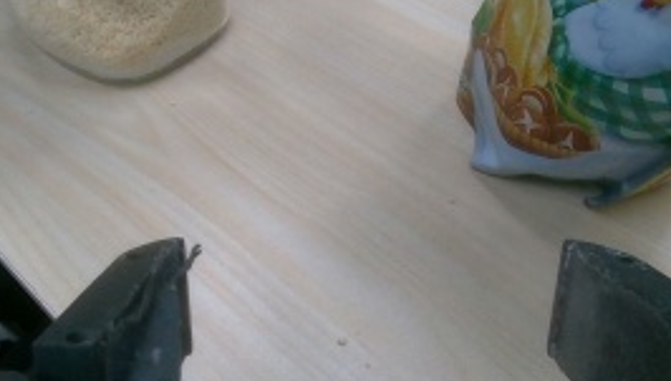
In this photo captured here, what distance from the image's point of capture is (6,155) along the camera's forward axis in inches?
7.41

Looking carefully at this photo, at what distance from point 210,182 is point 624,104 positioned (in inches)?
4.87

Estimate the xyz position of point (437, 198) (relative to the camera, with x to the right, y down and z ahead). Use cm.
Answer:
(3.4, 0.3, 18.4)

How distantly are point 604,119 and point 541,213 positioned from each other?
0.04 m

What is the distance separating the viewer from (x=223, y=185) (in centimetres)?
18.4

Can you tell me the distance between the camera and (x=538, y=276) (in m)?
0.17

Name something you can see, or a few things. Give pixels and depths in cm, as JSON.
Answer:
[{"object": "pouch", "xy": [657, 46], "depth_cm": 13.3}]

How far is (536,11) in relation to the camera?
6.45 inches

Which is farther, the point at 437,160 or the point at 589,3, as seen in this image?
the point at 437,160

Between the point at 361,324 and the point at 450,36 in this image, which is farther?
the point at 450,36

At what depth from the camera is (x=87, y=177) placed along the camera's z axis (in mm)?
183

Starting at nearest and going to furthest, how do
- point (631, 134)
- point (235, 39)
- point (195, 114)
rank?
point (631, 134) → point (195, 114) → point (235, 39)

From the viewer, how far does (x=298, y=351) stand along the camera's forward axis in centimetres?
14.6

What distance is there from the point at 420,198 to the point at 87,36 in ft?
0.45

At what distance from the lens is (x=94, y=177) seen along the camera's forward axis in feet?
0.60

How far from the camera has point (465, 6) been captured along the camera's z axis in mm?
264

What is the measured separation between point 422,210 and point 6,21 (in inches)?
7.84

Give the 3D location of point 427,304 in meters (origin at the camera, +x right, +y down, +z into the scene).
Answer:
(0.027, 0.033, 0.158)
